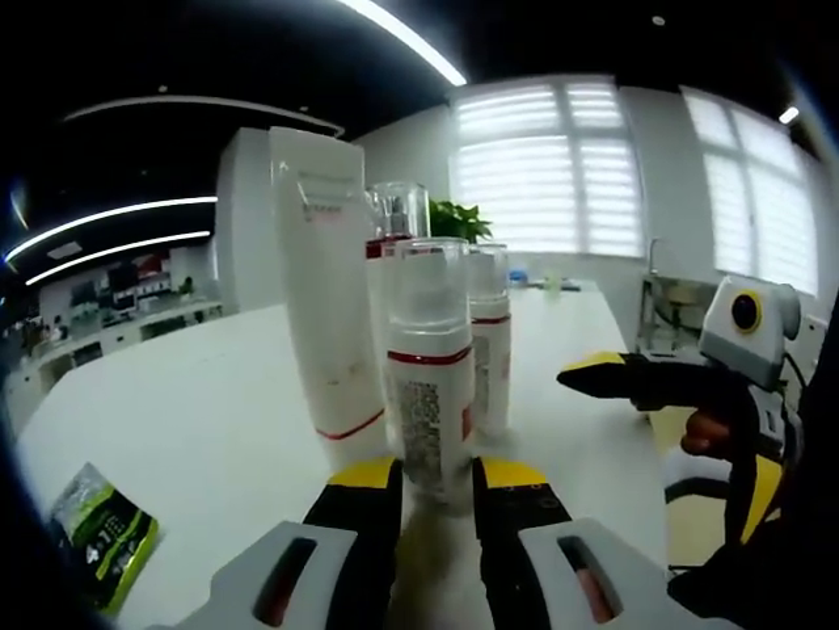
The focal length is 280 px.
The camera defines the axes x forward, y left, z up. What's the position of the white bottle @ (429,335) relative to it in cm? [9.2, 0.1, -0.1]
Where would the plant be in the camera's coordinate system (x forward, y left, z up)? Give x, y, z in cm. [90.4, -7.9, 37.7]
